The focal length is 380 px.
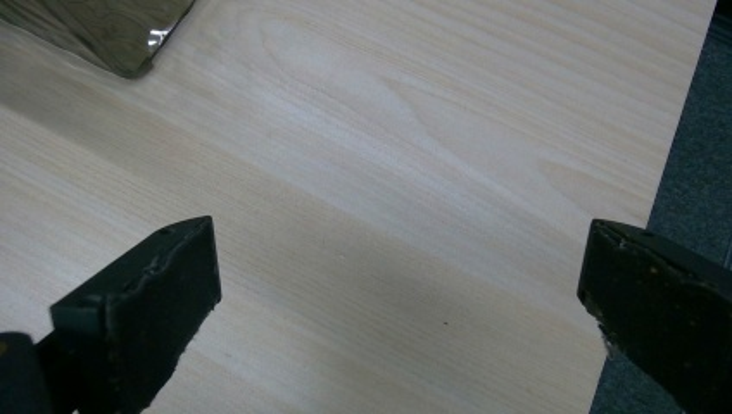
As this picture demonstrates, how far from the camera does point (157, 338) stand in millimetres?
67

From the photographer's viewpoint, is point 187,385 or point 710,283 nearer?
point 710,283

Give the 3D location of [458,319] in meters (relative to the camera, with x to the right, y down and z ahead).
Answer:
(0.041, 0.050, 0.164)

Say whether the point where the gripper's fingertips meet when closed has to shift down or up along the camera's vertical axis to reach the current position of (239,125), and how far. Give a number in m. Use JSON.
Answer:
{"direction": "up", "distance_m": 0.046}

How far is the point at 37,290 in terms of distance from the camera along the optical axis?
159 millimetres

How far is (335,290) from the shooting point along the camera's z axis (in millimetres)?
164

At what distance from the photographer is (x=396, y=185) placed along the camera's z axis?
0.579ft

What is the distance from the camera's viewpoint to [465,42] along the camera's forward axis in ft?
0.64

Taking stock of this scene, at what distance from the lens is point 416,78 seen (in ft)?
0.62

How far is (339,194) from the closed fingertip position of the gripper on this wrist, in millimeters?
67

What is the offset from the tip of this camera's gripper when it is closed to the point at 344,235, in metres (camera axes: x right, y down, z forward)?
(-0.018, 0.007, 0.058)

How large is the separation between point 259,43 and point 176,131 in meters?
0.06

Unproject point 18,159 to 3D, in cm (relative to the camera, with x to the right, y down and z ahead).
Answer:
(-16.0, -2.2, 17.1)

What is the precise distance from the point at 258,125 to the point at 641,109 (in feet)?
0.64

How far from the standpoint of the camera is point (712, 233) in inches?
33.20

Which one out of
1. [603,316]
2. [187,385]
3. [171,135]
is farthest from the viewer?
[171,135]

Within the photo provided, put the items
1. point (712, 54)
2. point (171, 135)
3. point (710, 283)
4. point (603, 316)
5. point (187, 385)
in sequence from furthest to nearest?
1. point (712, 54)
2. point (171, 135)
3. point (187, 385)
4. point (603, 316)
5. point (710, 283)

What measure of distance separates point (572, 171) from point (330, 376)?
0.484 feet

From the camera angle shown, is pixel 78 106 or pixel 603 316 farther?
pixel 78 106

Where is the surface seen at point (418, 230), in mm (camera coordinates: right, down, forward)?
(24, 11, 172)

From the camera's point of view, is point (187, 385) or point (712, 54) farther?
point (712, 54)

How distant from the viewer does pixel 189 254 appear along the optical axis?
0.08m

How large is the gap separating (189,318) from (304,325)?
88mm

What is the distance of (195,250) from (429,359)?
11.6 cm

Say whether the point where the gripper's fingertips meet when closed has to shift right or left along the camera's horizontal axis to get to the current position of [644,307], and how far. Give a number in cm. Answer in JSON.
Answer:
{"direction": "right", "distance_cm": 4.6}

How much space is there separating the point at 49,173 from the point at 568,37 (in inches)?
10.49

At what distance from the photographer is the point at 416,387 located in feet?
0.51
